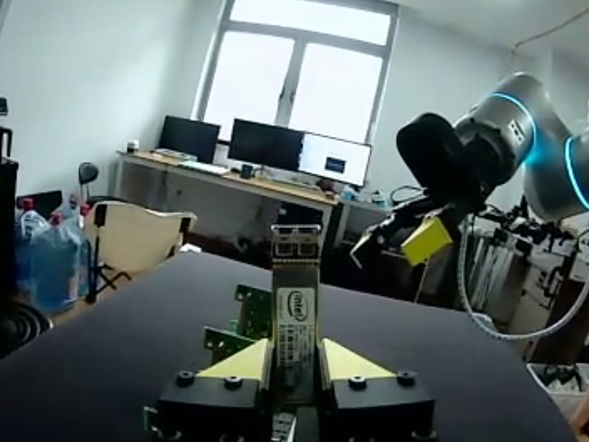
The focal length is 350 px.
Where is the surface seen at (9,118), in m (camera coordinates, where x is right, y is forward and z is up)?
(-1.686, 1.505, 0.591)

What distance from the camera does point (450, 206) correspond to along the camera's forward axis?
0.281 meters

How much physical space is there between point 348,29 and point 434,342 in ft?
10.139

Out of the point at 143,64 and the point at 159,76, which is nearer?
the point at 143,64

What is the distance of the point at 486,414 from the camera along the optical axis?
1.166 ft

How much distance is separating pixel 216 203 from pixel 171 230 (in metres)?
1.720

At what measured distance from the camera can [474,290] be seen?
2.512 m

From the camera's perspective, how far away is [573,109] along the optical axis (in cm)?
236.3

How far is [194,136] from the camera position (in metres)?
3.159

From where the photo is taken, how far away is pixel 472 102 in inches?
108.62

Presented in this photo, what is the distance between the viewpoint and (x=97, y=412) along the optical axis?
0.824 feet

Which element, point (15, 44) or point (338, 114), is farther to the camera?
point (338, 114)

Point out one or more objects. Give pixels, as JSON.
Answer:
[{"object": "optical module", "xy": [295, 303]}]

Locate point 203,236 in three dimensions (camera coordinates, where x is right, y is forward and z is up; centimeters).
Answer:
(-84.9, 320.9, -15.1)

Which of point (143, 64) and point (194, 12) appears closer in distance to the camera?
point (143, 64)

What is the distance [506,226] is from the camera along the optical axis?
6.613ft

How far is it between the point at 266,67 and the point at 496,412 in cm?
329.9

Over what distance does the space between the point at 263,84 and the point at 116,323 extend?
3107 mm
